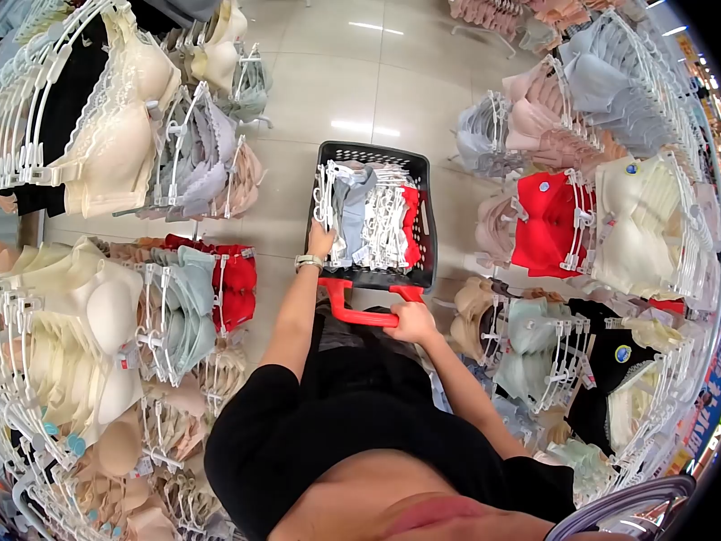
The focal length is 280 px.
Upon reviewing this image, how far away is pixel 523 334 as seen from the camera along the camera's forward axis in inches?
27.35

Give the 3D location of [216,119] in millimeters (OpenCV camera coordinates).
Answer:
(-311, -338, 489)

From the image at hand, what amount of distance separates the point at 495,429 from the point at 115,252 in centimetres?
93.7

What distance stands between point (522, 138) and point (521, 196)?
20.0 centimetres

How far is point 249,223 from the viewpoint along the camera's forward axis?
1281 mm

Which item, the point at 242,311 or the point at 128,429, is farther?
the point at 242,311

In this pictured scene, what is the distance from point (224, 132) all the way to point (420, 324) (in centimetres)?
59.9

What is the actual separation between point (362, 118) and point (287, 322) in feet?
4.09

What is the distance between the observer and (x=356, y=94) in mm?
1290

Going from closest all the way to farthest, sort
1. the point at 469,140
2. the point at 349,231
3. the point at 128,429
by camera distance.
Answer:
1. the point at 128,429
2. the point at 349,231
3. the point at 469,140

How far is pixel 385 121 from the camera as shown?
135.0 centimetres

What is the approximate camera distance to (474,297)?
1.03m

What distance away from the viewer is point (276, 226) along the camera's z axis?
128.6 cm

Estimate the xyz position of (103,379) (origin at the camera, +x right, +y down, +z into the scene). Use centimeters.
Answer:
(-39.3, 17.5, 26.4)

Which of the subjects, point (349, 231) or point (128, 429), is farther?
point (349, 231)

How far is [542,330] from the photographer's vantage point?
25.45 inches

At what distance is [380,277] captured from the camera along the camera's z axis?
2.979ft

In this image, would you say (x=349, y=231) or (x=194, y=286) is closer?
(x=194, y=286)

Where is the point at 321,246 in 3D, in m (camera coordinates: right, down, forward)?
(-0.091, -0.056, 0.638)

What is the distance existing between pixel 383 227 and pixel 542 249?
0.51 m

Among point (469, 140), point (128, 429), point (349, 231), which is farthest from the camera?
point (469, 140)

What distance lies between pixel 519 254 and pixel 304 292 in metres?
0.65

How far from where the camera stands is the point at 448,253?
1468 mm
